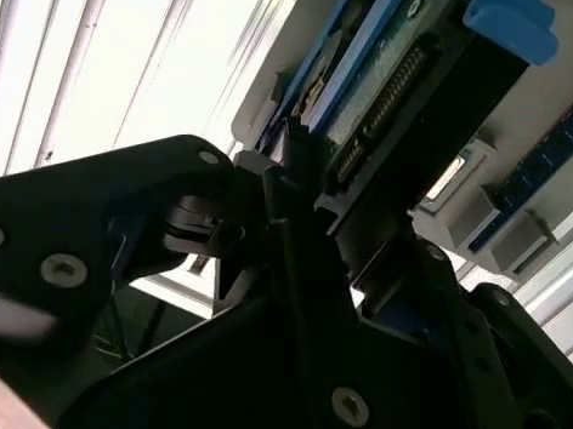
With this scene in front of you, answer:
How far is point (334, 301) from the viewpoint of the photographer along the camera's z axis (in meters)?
0.083

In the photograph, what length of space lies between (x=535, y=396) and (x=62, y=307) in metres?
0.089

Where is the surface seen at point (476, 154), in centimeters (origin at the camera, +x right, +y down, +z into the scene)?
(10.6, -3.4, 26.4)

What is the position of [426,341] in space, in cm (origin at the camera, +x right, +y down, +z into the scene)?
(2.7, 2.5, 9.4)

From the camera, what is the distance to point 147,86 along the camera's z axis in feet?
0.911

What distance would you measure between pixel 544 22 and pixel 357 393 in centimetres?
8.3

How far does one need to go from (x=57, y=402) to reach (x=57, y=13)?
10.03 inches

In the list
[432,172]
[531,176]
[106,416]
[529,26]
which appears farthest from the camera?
[531,176]

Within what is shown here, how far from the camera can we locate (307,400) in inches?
2.52

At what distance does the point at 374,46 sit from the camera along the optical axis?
0.136 meters

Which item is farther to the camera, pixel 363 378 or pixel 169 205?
pixel 169 205

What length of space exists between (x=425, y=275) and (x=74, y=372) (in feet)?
0.247

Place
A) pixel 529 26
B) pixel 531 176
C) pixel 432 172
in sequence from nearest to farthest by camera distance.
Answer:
pixel 529 26, pixel 432 172, pixel 531 176

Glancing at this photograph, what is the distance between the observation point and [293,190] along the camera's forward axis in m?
0.115

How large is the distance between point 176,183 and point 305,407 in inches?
2.14

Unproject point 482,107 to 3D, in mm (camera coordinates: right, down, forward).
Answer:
(45, -25, 108)

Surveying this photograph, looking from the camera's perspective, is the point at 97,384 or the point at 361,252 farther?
the point at 361,252

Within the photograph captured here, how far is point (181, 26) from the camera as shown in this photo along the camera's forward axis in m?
0.257

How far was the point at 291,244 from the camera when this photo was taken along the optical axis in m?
0.092

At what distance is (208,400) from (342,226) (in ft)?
0.229

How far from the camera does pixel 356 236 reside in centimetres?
12.8

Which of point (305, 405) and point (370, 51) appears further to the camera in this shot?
point (370, 51)

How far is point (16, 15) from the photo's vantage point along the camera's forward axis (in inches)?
10.28
